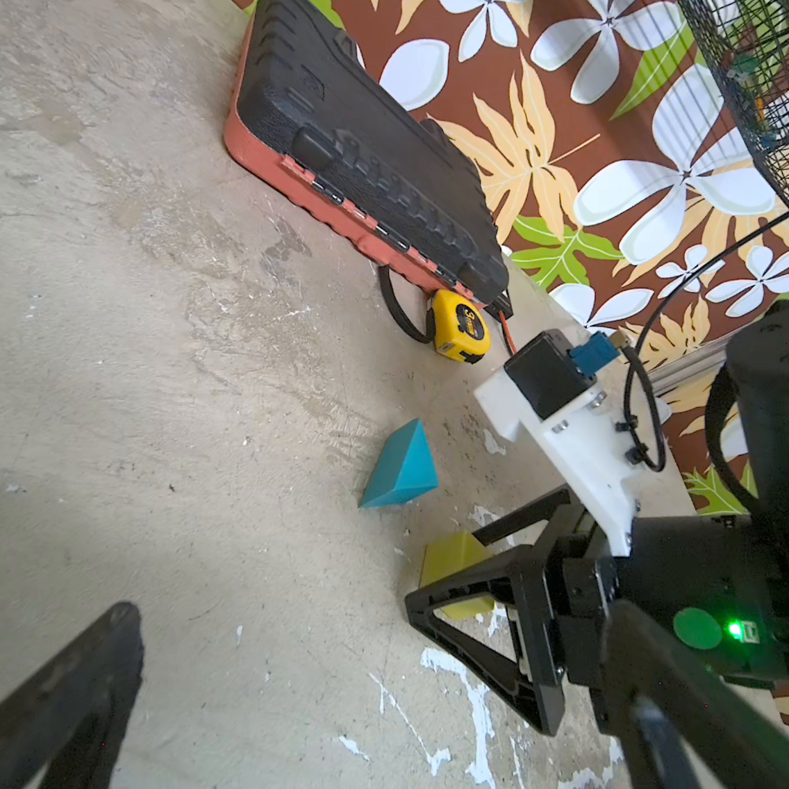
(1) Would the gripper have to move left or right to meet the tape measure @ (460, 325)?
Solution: right
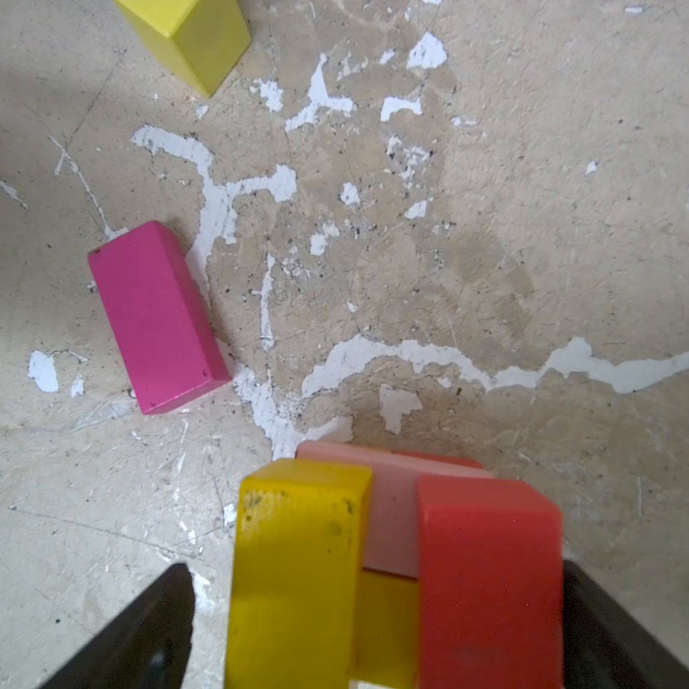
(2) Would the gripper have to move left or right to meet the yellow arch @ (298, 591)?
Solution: left
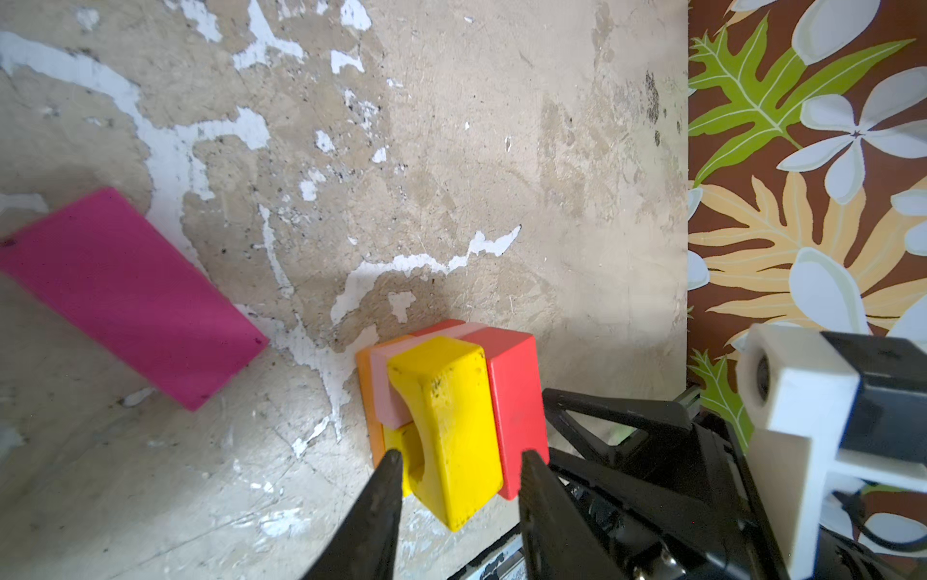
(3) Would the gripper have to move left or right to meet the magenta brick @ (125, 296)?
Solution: left
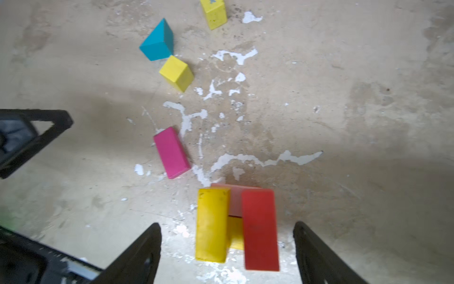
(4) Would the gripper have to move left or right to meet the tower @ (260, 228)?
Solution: right
